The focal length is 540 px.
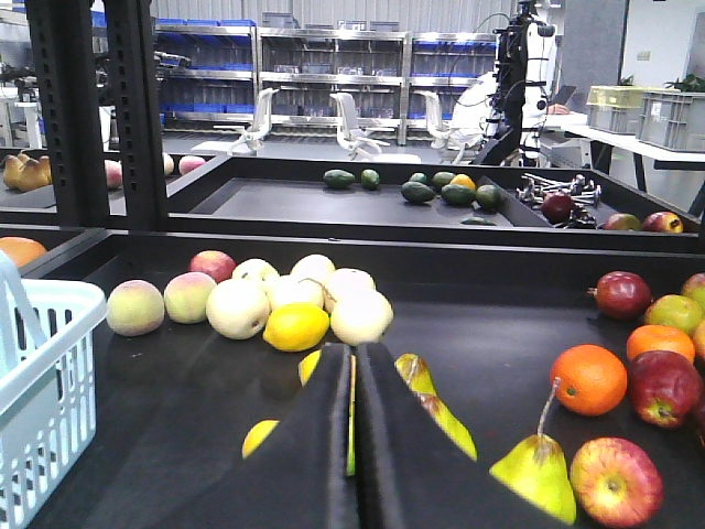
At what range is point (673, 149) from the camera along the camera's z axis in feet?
7.39

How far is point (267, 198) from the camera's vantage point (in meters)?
1.53

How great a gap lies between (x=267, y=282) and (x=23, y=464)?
441mm

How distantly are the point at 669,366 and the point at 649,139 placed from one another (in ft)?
7.14

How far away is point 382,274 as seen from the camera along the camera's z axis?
0.98 m

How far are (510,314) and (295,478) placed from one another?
0.84 metres

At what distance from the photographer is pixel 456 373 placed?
69.1 centimetres

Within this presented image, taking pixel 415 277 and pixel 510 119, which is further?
pixel 510 119

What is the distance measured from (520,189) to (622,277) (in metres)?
0.93

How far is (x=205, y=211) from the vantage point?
4.504 ft

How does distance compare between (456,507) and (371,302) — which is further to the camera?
(371,302)

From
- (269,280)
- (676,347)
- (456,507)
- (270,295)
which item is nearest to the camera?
(456,507)

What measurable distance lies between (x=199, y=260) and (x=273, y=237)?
0.725ft

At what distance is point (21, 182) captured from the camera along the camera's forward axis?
59.04 inches

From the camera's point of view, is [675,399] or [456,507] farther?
[675,399]

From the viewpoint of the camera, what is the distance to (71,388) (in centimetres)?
48.3

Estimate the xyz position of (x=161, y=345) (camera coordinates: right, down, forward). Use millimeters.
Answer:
(-252, 134, 738)

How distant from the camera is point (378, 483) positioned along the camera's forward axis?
0.231 ft

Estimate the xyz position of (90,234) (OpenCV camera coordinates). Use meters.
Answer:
(-0.456, -0.022, 0.974)

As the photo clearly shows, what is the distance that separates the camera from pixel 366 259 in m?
0.97

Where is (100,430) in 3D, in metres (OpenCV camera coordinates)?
(-0.254, 0.189, 0.566)

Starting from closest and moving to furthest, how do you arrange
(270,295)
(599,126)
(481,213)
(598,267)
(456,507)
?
(456,507) < (270,295) < (598,267) < (481,213) < (599,126)

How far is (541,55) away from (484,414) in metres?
2.12
